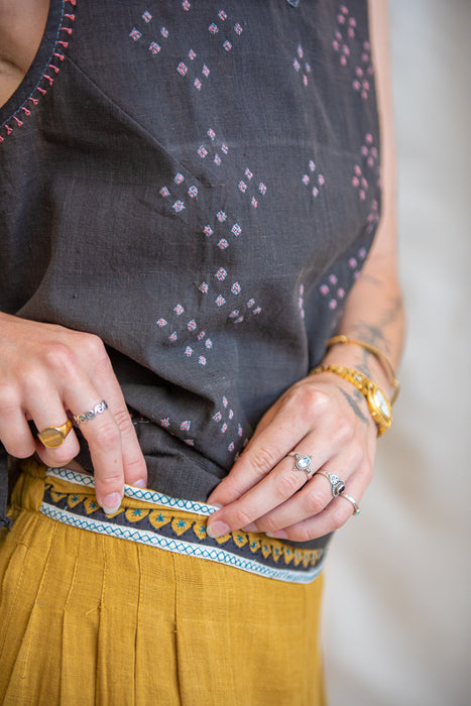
Query: How far away from the viewer does the gold bangle bracelet at (373, 352) sit? I need it in centimetres. Answer in JSON.
Result: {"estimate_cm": 64.0}
Query: What length does the gold bangle bracelet at (373, 352) have? I need it in centimetres. Answer in JSON.
Result: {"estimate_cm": 5.9}
